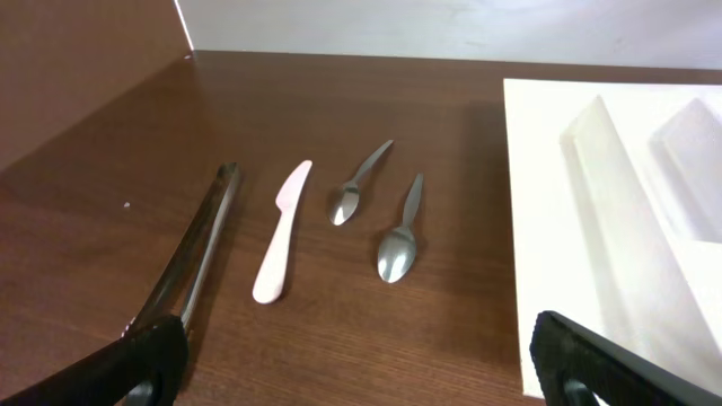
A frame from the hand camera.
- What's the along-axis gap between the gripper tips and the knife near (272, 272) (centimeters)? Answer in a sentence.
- The gripper's remaining advance to be level with the knife near (272, 272) is 15.7 cm.
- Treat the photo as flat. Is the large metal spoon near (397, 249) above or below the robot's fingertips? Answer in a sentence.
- In the photo, the large metal spoon near (397, 249) is above the robot's fingertips.
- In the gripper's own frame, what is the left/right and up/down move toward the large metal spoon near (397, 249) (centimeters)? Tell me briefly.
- It's 2.7 cm to the right and 7.9 cm down.
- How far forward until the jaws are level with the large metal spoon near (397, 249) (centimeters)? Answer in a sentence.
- The large metal spoon near (397, 249) lies ahead of the gripper tips, along the gripper axis, by 16.1 cm.
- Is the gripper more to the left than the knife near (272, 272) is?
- No
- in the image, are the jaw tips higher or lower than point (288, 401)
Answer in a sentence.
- The jaw tips are higher in the image.
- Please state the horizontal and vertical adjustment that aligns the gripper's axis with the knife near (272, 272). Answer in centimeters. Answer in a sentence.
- It's 6.8 cm to the left and 9.7 cm down in the gripper's frame.
